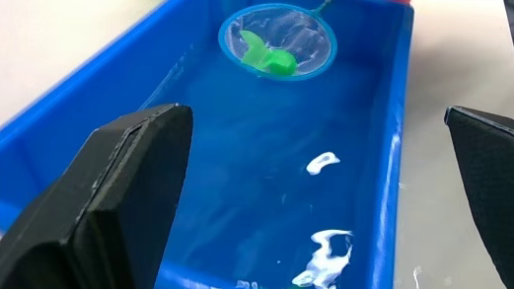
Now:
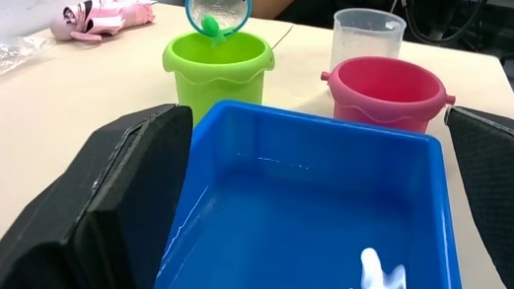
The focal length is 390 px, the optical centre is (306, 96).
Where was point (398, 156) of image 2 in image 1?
[376, 22]
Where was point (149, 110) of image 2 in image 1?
on the gripper
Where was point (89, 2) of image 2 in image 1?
out of view
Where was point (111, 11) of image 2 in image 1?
out of view
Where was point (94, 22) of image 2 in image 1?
out of view
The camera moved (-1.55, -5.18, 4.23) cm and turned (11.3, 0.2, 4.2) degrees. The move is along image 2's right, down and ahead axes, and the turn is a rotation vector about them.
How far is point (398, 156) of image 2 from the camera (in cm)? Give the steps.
Same point in image 1: (376, 22)
Lens distortion: small
Corrected for the turn = (376, 22) rotated by (-11.3, -0.2, -4.2) degrees = (371, 95)
Disparity in y = 95 − 156 = -61 px
Pixels from centre = 95 − 96 = -1 px
Depth = (focal length × move down − pixels from centre × move ahead) ÷ disparity = (390 × (-5.18) − (-1) × 4.23) ÷ (-61) = (-2020.2 − (-4.23)) ÷ (-61) = -2015.97 ÷ (-61) = 33.0 cm
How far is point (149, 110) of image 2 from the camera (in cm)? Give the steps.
Same point in image 1: it moves with the camera, so can't triangulate
Depth ≈ 8.4 cm
